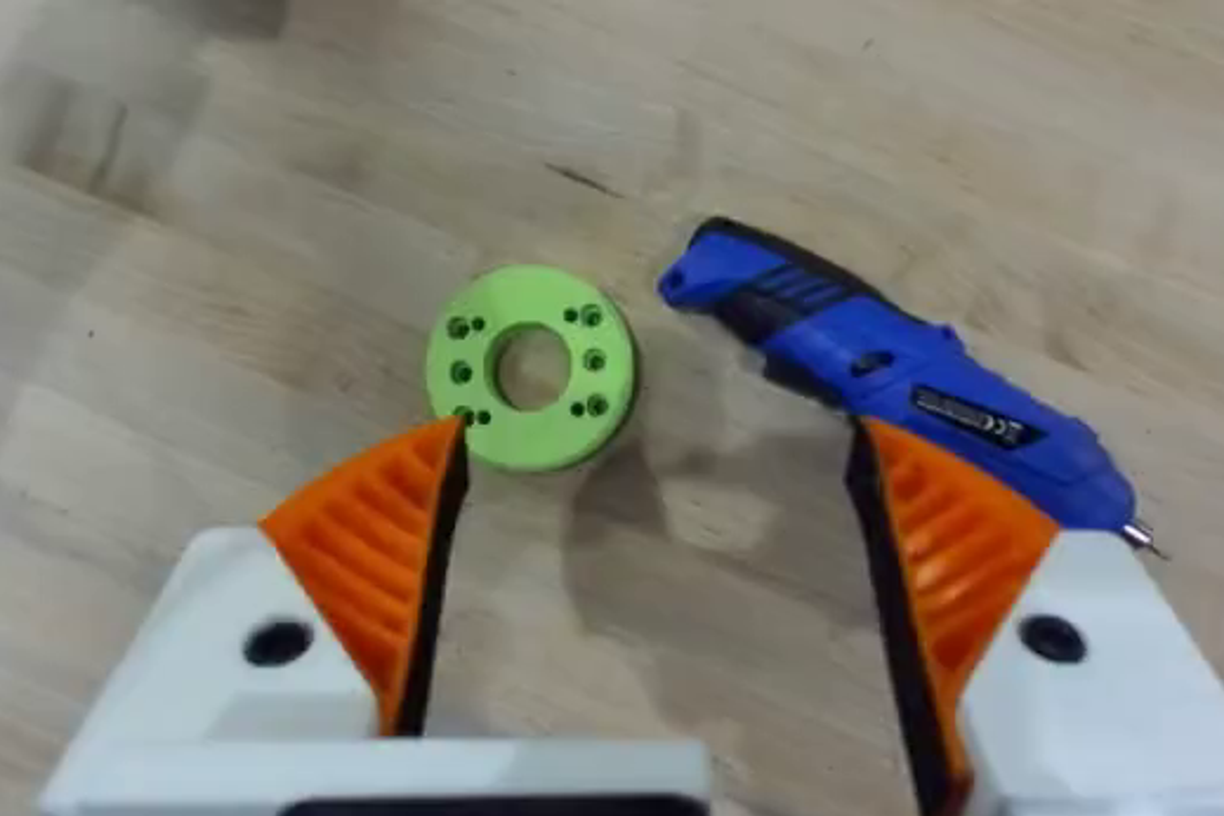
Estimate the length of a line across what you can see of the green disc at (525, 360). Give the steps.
Physical span ≈ 8.6 cm
Edges: (461, 296), (604, 439)
Span in pixels = √((604 - 461)² + (439 - 296)²) = 202 px
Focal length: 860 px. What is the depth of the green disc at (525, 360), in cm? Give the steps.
Depth = focal length · physical span / span in pixels = 860 · 8.6 / 202 = 36.6 cm
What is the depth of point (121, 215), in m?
0.40
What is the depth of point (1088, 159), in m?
0.36
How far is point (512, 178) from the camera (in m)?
0.38
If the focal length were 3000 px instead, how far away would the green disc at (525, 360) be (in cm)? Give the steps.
Depth = focal length · physical span / span in pixels = 3000 · 8.6 / 202 = 127.7 cm
